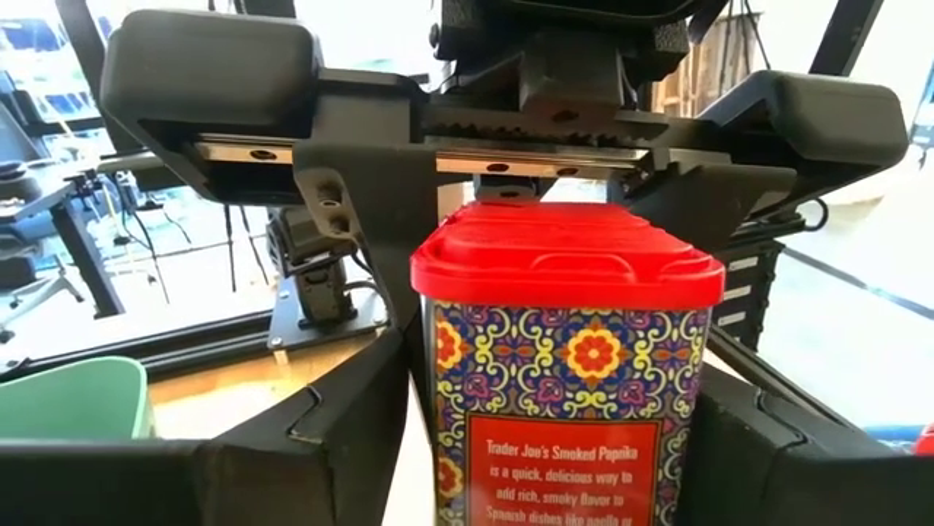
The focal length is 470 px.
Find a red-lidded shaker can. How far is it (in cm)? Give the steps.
Position in the image: (569, 294)
Edges: (434, 364), (701, 364)
Apparent size = 701 - 434 = 267 px
Physical size ≈ 3.9 cm
Depth = focal length * physical size / apparent size = 470 * 3.9 / 267 = 6.9 cm
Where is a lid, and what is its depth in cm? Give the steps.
Position in the image: (530, 254)
Edges: (416, 252), (714, 258)
Apparent size = sqrt((714 - 416)^2 + (258 - 252)^2) = 298 px
Physical size ≈ 4.4 cm
Depth = focal length * physical size / apparent size = 470 * 4.4 / 298 = 6.9 cm
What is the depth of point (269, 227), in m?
0.452
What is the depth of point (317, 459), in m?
0.057
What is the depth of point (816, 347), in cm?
172.5
